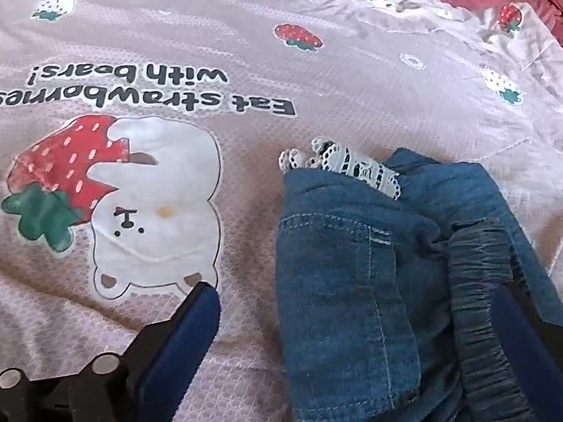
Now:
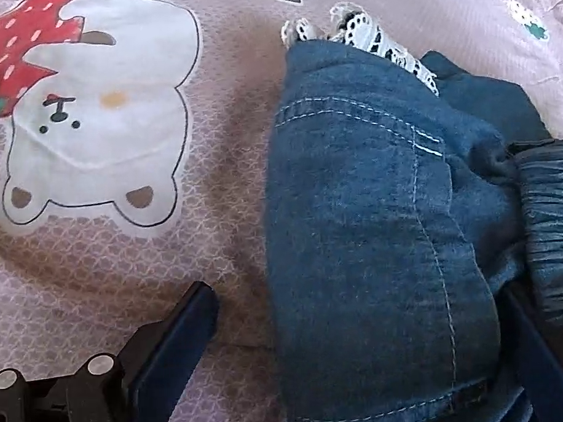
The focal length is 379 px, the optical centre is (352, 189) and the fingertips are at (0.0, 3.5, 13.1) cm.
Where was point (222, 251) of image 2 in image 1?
[250, 313]
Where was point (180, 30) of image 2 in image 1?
[205, 151]
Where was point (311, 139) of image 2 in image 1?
[301, 243]
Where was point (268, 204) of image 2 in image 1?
[277, 283]
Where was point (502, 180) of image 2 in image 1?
[437, 255]
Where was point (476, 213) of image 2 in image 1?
[415, 281]
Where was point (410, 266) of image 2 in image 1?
[360, 318]
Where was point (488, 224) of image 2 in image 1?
[424, 287]
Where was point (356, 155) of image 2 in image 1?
[329, 251]
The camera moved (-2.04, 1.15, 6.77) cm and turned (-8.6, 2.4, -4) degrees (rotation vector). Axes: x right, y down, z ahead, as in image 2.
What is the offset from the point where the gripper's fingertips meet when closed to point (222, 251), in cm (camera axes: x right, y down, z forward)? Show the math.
Same point in image 1: (250, 313)
Lens distortion: small
Without the rotation = (250, 313) rotated by (8.6, -2.4, 4) degrees = (230, 246)
Parallax in x = 230 - 222 = 8 px, too small to triangulate
Estimated depth ≈ 11.8 cm
Right of the camera ≈ -4.3 cm
Down from the camera ≈ 2.0 cm
Offset = (right, down, depth) - fingertips = (-4.3, 2.0, 11.8) - (0.0, 3.5, 13.1) = (-4.3, -1.5, -1.3) cm
Between the fingers? maybe
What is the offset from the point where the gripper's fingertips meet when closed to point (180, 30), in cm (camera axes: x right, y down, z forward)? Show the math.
Same point in image 1: (205, 151)
Lens distortion: too large to triangulate
Estimated depth ≈ 17.0 cm
Right of the camera ≈ -8.9 cm
Down from the camera ≈ -8.3 cm
Offset = (right, down, depth) - fingertips = (-8.9, -8.3, 17.0) - (0.0, 3.5, 13.1) = (-8.9, -11.8, 3.9) cm
Between the fingers? no
